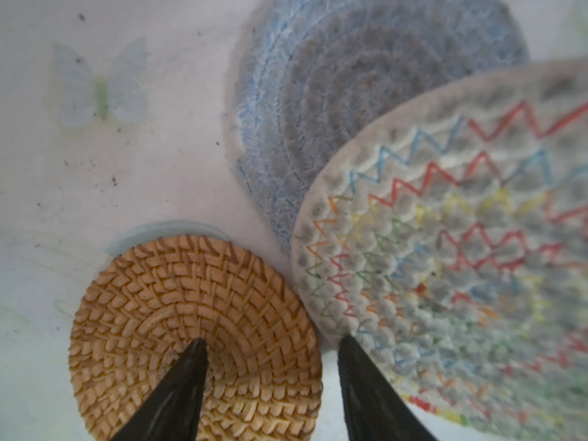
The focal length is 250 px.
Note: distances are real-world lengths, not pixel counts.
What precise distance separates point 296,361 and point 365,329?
0.03 meters

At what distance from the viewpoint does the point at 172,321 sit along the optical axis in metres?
0.10

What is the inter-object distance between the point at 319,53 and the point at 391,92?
2.8cm

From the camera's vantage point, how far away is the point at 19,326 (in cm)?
10.3

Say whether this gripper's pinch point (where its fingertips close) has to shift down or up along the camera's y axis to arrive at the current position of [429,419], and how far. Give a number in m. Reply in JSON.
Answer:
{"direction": "down", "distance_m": 0.027}

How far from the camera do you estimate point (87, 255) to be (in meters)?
0.10

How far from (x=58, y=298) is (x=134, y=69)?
0.10m

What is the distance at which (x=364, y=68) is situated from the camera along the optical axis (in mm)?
86

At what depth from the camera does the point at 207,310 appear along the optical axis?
9.6 cm

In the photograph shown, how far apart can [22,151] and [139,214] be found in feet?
0.19

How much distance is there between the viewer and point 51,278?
0.10 m

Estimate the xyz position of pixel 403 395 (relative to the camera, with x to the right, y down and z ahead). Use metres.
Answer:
(0.038, 0.057, 0.092)

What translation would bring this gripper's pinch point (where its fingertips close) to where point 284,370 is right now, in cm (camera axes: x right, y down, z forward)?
(0.5, 0.7, 0.3)

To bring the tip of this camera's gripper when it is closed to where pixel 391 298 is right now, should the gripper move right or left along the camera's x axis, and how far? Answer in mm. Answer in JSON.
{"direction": "right", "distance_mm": 38}

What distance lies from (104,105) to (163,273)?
0.07 meters

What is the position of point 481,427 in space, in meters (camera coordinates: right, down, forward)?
(0.058, 0.061, 0.085)

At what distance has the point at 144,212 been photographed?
0.320ft

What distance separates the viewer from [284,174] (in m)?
0.09

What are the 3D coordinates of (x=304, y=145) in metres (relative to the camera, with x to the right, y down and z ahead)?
(0.003, -0.026, 0.091)

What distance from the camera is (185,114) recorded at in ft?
0.30

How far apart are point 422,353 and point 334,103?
82 millimetres

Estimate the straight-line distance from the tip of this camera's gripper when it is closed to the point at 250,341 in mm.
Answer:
10
